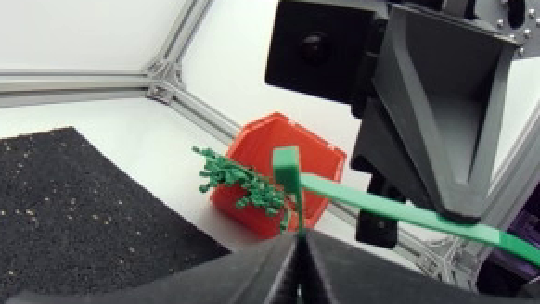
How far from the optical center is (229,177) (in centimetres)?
43.7

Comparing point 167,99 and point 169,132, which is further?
point 167,99

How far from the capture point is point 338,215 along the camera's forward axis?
2.637 feet

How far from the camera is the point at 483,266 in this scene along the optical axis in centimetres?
123.4

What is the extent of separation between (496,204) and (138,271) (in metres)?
0.665

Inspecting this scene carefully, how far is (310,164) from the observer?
70.6cm

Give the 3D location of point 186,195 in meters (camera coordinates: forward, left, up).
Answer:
(0.567, 0.114, -0.060)

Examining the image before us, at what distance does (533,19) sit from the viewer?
253mm

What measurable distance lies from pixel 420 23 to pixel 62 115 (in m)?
0.539

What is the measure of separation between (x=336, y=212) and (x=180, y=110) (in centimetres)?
38.0

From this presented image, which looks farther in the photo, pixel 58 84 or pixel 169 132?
pixel 169 132

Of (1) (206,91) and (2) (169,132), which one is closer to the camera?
(2) (169,132)

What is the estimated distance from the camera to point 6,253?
11.11 inches

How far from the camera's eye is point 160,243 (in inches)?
16.35

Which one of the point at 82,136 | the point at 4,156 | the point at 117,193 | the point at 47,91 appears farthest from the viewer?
the point at 47,91

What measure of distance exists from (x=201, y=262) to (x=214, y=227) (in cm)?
10.4

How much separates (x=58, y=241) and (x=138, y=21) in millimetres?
509

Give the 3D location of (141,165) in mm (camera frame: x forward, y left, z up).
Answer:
(570, 179, -21)

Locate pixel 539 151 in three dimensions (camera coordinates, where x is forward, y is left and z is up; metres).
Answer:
(0.685, -0.510, -0.005)

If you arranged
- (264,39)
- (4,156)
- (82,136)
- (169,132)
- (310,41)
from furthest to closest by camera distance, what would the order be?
1. (264,39)
2. (169,132)
3. (82,136)
4. (4,156)
5. (310,41)

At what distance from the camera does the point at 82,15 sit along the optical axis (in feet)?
1.929

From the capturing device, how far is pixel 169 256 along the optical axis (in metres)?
0.407

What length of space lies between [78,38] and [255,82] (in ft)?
1.211
